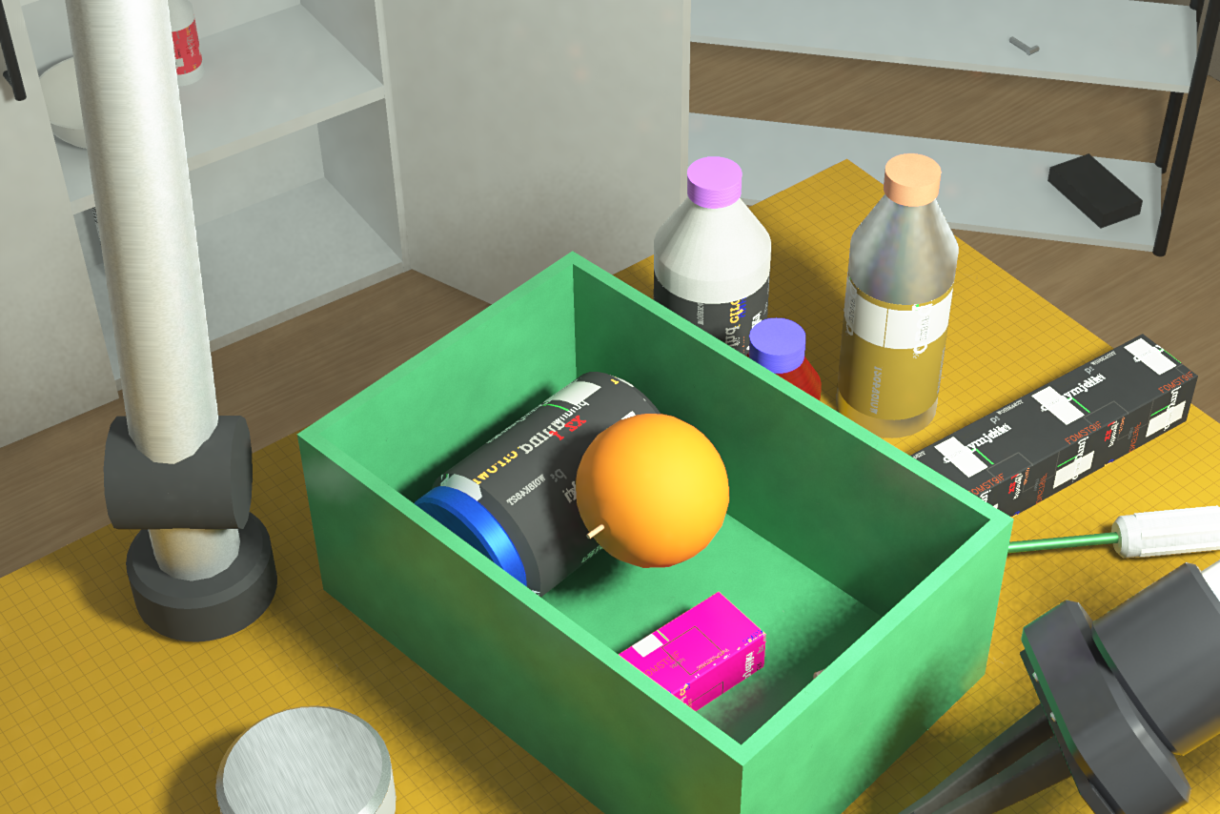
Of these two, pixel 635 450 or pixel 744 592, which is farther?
pixel 744 592

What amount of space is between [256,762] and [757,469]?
12.21 inches

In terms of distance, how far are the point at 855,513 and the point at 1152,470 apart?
0.22 meters

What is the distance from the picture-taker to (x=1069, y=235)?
2409mm

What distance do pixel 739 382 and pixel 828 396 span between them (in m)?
0.16

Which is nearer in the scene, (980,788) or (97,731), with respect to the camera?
(980,788)

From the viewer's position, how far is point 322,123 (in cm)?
242.5

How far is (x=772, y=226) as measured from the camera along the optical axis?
132.9 cm

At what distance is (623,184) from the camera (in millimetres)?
2089

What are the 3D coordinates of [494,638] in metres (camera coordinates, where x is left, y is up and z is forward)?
(0.057, -0.113, 0.982)

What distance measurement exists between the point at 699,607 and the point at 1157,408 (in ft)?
1.01

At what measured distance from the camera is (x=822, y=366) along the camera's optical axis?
1230mm

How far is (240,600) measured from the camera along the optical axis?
1066mm

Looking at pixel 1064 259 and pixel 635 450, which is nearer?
pixel 635 450

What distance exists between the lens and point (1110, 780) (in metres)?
0.81

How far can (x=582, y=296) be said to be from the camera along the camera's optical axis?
1127mm

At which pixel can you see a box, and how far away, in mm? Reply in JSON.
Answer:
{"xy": [1067, 427], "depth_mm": 1135}

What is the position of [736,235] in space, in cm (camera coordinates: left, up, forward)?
(-7.0, 9.5, 111.1)
